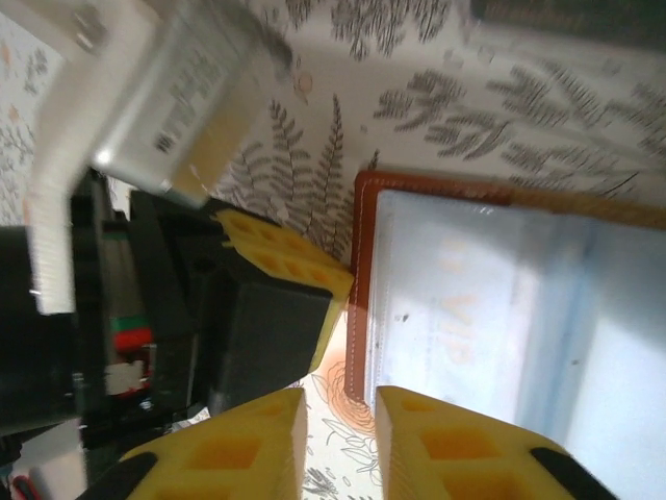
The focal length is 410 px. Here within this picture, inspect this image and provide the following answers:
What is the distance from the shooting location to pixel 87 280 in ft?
0.307

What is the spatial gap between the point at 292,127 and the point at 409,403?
5.13 inches

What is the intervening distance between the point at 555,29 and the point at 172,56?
0.103 m

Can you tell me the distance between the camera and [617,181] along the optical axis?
113 millimetres

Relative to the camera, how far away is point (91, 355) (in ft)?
0.264

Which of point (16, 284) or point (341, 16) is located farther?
point (341, 16)

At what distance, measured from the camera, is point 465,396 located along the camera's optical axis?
0.143 metres

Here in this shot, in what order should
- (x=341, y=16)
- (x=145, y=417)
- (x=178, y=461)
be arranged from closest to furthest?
(x=178, y=461)
(x=145, y=417)
(x=341, y=16)

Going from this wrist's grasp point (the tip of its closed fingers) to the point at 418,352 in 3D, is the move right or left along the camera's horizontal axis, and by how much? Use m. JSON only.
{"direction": "right", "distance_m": 0.030}

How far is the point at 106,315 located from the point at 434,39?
0.126 m

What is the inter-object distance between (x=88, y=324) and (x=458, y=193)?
0.115m

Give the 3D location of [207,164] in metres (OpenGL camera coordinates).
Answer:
(-0.028, 0.019, -0.088)

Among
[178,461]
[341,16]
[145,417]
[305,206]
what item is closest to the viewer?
[178,461]

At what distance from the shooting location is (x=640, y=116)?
4.21 inches

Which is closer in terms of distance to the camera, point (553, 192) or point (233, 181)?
point (553, 192)

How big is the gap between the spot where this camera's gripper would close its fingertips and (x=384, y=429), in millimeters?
19

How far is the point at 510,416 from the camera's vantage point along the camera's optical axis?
0.449 ft

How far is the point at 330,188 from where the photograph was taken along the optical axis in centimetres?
17.1

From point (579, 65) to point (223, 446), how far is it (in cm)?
12.9

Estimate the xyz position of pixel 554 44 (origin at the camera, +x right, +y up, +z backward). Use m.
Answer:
(0.062, 0.058, -0.114)

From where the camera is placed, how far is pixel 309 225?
18.2 centimetres

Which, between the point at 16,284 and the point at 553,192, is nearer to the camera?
the point at 16,284

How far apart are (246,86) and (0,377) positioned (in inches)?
3.34

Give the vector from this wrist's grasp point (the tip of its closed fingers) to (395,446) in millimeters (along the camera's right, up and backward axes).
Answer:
(9, 4, 28)

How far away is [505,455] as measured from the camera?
0.061 m

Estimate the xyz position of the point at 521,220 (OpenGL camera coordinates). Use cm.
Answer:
(5.7, 0.9, -12.3)

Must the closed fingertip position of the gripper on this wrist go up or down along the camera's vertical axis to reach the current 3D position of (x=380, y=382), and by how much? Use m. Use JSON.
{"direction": "down", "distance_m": 0.022}
